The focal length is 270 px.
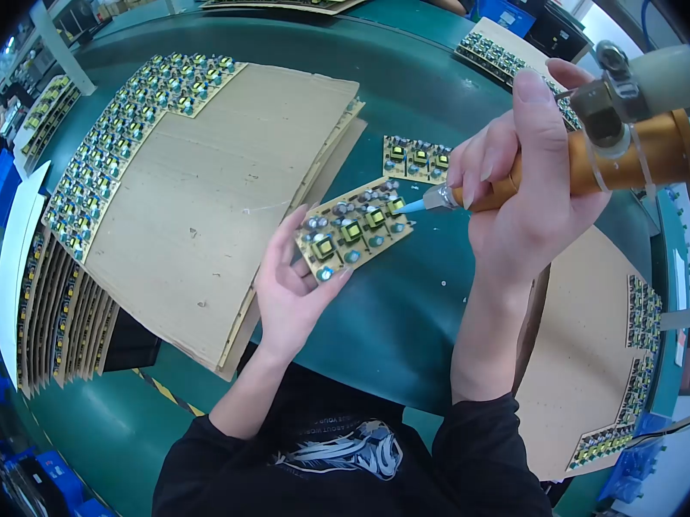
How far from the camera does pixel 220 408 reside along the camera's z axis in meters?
0.268

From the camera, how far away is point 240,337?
29.9cm

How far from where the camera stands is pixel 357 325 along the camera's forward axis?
31.1cm

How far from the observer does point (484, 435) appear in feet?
0.635

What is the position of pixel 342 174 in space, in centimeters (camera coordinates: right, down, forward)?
(-0.3, -11.6, 35.6)

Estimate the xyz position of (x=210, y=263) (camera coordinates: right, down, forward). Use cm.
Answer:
(-15.0, 0.5, 27.1)

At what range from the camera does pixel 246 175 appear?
295mm

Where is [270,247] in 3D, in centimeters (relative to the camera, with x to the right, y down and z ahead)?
(-6.7, -1.0, 23.4)

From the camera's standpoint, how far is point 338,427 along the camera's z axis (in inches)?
14.57

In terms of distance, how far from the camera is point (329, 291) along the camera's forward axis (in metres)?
0.243

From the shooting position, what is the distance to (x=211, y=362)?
0.248 meters

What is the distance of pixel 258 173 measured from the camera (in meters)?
0.296
